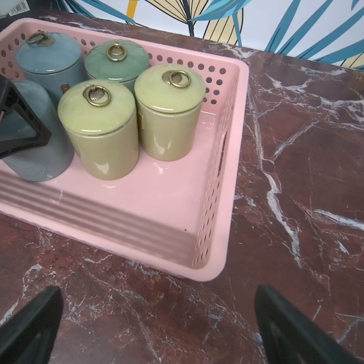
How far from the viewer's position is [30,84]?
0.667 feet

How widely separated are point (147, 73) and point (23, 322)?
0.764ft

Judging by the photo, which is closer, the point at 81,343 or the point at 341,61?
the point at 81,343

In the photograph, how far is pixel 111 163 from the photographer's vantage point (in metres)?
0.232

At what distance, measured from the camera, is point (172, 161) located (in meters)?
0.287

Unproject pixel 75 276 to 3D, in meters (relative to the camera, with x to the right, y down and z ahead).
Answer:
(-0.113, 0.093, 0.205)

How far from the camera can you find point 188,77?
0.220 meters

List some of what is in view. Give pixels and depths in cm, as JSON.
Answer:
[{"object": "basket", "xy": [234, 176], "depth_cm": 18.8}, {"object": "blue tea canister", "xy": [42, 154], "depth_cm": 21.5}, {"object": "teal canister", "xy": [116, 61], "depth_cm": 23.3}, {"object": "paler yellow-green canister", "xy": [168, 107], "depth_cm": 21.4}]

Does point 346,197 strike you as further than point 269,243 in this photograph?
Yes

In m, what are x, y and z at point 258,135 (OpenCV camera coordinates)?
(0.115, -0.067, 0.332)

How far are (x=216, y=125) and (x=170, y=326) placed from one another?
25.4 cm

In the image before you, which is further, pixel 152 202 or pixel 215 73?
pixel 215 73

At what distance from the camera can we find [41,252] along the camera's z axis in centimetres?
20.9

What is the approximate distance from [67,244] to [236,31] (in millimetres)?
512

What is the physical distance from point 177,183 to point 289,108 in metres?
0.240

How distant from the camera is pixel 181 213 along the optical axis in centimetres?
25.2

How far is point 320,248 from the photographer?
0.844ft

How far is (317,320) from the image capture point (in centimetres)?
22.1
